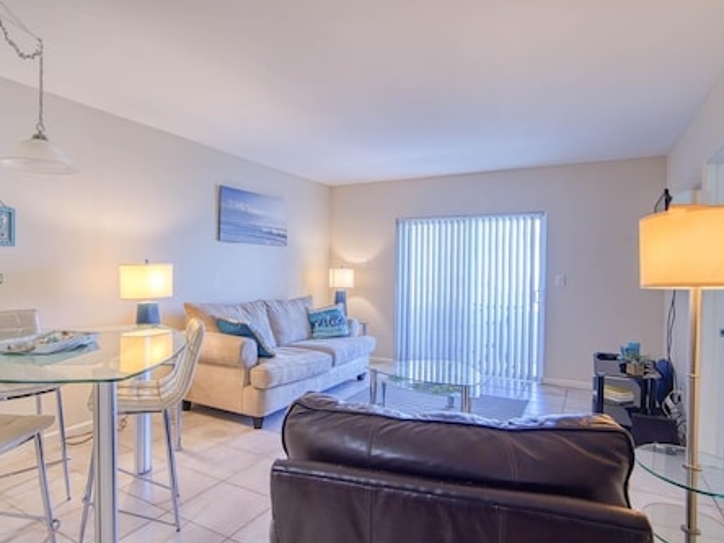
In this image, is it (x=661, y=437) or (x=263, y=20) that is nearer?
(x=263, y=20)

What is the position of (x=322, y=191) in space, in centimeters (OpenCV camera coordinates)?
(-57, -109, 629)

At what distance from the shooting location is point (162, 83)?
9.28 feet

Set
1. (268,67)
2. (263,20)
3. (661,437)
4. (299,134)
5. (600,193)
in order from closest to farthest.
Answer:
1. (263,20)
2. (268,67)
3. (661,437)
4. (299,134)
5. (600,193)

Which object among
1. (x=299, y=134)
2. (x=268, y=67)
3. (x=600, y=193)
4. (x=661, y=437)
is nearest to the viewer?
(x=268, y=67)

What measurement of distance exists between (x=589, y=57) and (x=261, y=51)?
179 centimetres

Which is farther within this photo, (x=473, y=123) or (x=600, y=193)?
(x=600, y=193)

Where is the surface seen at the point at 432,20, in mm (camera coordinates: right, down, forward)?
(321, -1175, 2224)

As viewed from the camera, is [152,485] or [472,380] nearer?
[152,485]

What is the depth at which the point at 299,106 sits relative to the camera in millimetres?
3306

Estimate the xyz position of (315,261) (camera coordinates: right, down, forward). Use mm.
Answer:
(-645, -130, 6172)

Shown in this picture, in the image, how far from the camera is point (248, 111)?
3.38 meters

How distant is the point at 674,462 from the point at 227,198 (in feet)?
13.0

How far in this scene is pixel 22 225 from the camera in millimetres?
2803

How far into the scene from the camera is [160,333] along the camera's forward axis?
2.69 meters

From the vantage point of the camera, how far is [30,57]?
7.95 ft

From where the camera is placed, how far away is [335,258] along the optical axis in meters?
6.49

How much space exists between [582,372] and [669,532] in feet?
12.6

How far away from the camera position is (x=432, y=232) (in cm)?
586

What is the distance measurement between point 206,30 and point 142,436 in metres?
2.25

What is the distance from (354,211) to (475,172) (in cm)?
164

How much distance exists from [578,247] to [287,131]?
3342mm

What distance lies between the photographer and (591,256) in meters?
5.16
